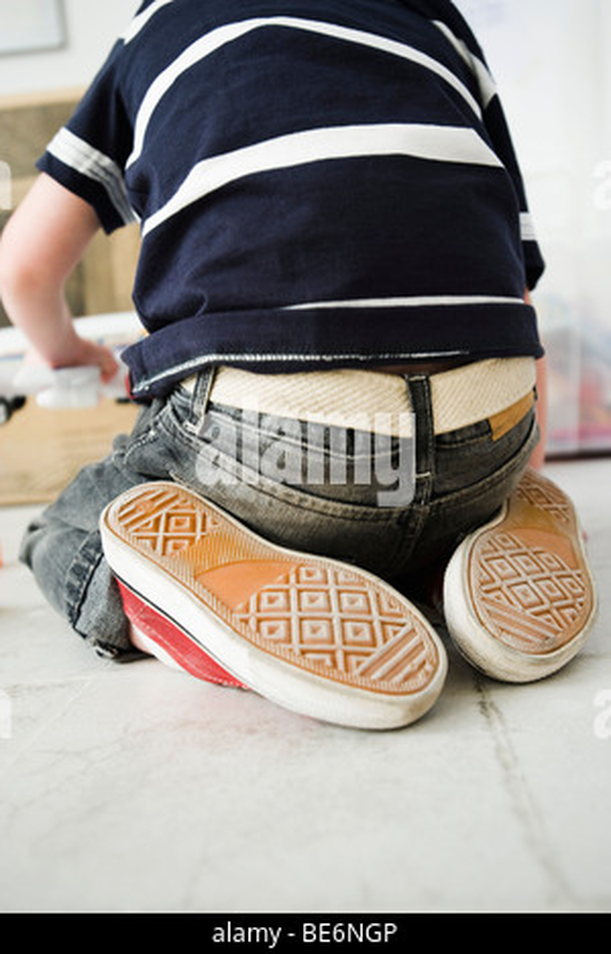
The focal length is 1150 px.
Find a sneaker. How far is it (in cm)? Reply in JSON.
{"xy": [275, 613], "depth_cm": 56.8}
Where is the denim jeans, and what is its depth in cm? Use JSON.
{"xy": [282, 495], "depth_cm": 61.2}
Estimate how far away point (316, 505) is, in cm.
61.1
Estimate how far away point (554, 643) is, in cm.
58.0
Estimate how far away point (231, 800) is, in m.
0.50
